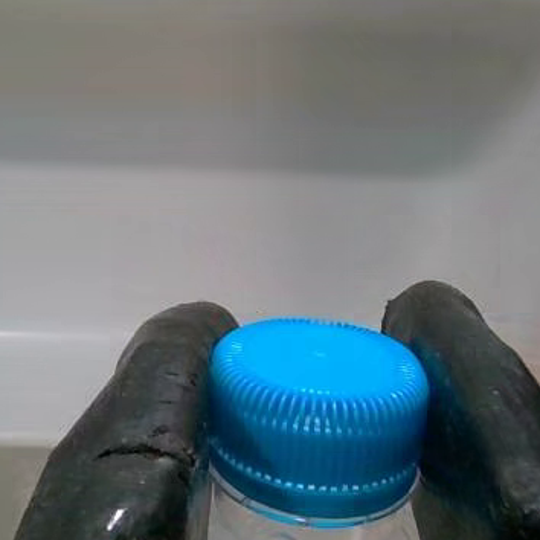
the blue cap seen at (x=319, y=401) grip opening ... 1.0 inches
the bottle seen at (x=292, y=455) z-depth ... 2.7 inches
